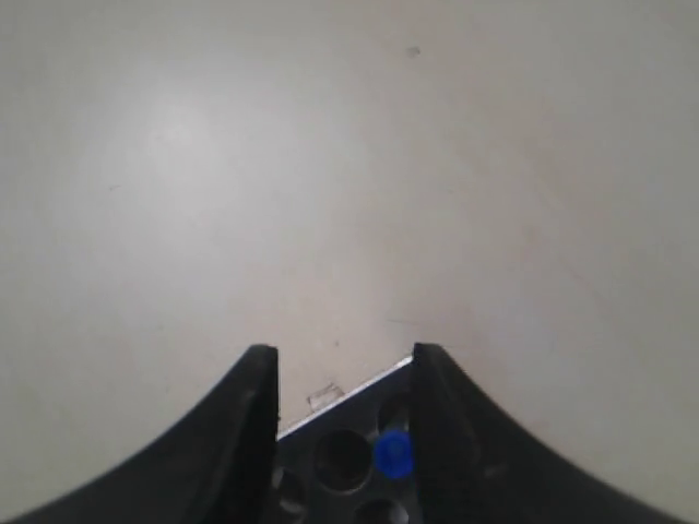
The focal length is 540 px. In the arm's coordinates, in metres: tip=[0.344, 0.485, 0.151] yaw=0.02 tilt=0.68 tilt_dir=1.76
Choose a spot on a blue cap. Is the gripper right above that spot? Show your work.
Blue cap: at (393, 454)
Going straight down, the gripper lands at: (368, 395)
Gap right in the image ≈ 0.009 m
Gap up in the image ≈ -0.017 m
Image right, in the arm's axes = (cos(yaw), sin(yaw)) = (cos(0.02), sin(0.02)) = (1.000, 0.020)
Image up, in the arm's axes = (-sin(yaw), cos(yaw)) = (-0.020, 1.000)
Move = gap right · image right + gap up · image up = 0.009 · (1.000, 0.020) + (-0.017) · (-0.020, 1.000) = (0.009, -0.017) m
Goal = tip + move = (0.344, 0.485) + (0.009, -0.017) = (0.353, 0.468) m
Distance to move = √(0.009² + (-0.017)²) = 0.019 m
Lined up (within 0.02 m)? 0.019 < 0.02, so yes
